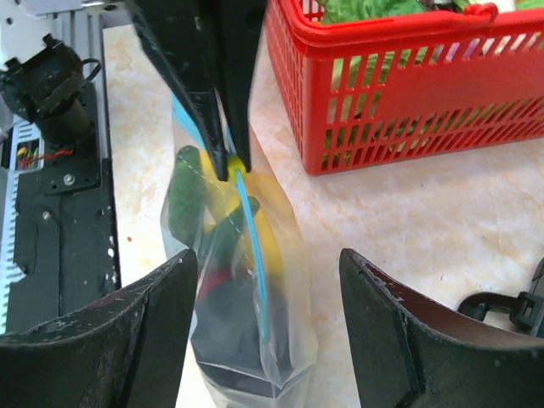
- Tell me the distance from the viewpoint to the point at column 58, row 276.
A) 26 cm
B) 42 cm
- B
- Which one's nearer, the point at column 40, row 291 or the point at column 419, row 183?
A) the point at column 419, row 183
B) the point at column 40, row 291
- B
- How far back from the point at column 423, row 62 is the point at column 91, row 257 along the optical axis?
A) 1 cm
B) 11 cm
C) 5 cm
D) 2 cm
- B
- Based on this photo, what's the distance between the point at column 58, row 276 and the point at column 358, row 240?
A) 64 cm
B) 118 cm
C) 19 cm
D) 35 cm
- D
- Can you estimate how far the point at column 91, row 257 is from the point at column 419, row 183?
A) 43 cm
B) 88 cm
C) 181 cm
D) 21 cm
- A
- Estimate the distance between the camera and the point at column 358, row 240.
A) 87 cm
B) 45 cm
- B
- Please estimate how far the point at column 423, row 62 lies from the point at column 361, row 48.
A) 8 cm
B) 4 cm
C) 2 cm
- A
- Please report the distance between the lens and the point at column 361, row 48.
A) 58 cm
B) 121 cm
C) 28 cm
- C
